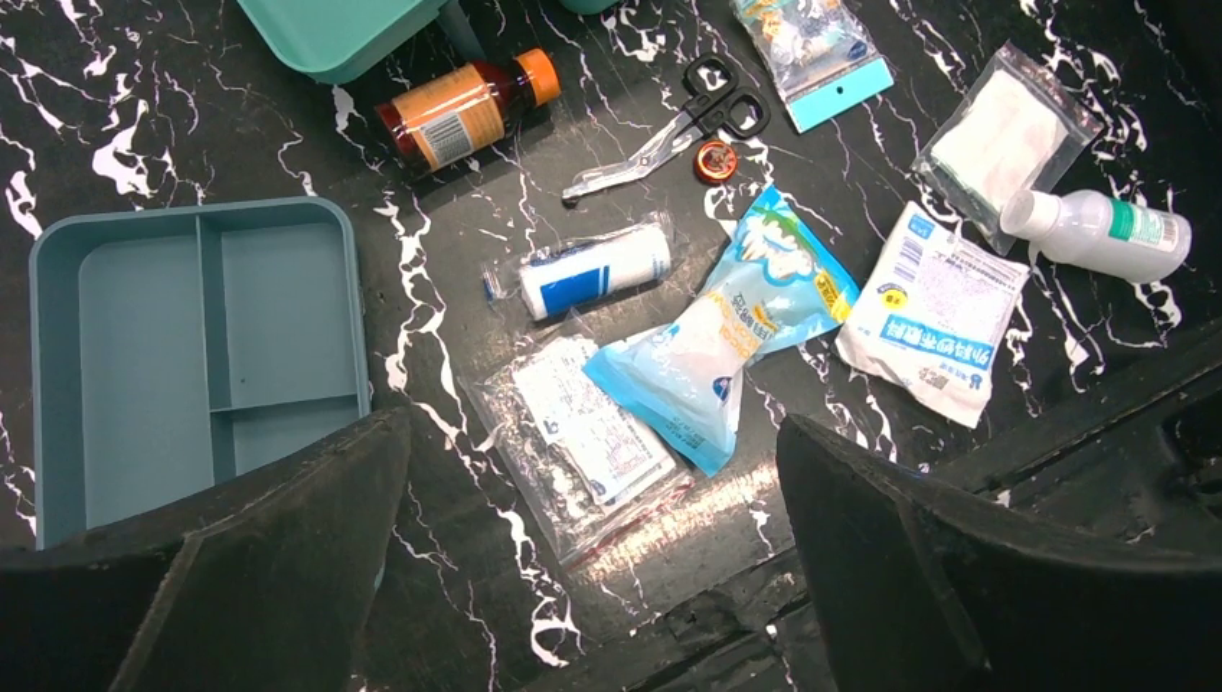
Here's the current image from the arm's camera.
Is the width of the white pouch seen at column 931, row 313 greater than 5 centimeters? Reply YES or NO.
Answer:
YES.
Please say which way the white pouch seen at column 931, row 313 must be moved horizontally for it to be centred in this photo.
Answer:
Left.
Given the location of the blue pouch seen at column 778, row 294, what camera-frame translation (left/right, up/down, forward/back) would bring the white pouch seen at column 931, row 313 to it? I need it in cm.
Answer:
Left by 9.8 centimeters; up by 1.0 centimeters; back by 1.5 centimeters.
